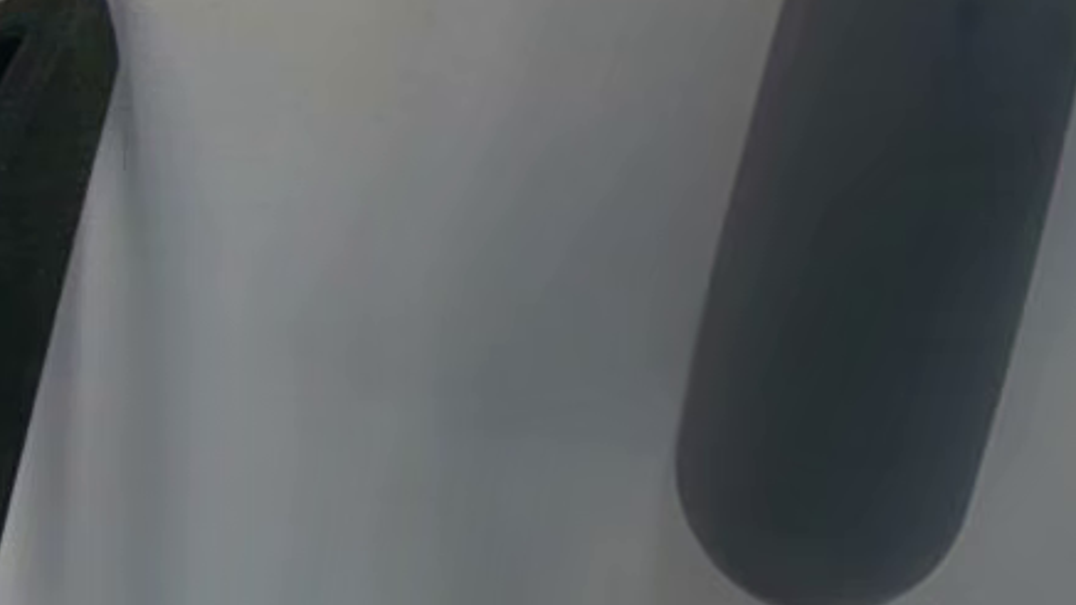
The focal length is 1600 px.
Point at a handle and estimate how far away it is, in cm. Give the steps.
Pixel: (924, 62)
Edges: (781, 16), (1073, 86)
Apparent size = sqrt((1073 - 781)**2 + (86 - 16)**2) = 300 px
Physical size ~ 2.1 cm
Distance = focal length * physical size / apparent size = 1600 * 2.1 / 300 = 11.2 cm
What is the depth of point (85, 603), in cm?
14.9
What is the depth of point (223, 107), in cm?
13.1
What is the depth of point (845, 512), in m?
0.119
